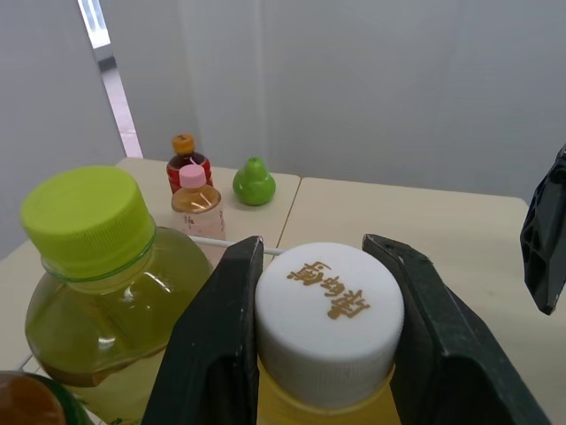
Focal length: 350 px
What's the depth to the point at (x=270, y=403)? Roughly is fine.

I'd estimate 3 in.

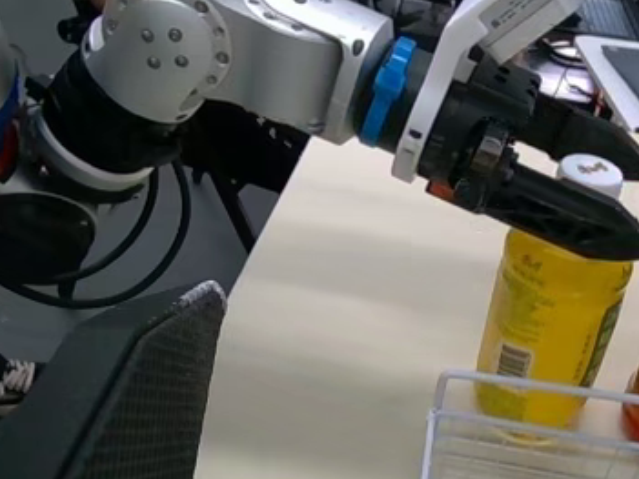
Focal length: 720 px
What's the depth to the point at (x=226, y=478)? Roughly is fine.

I'd estimate 14 in.

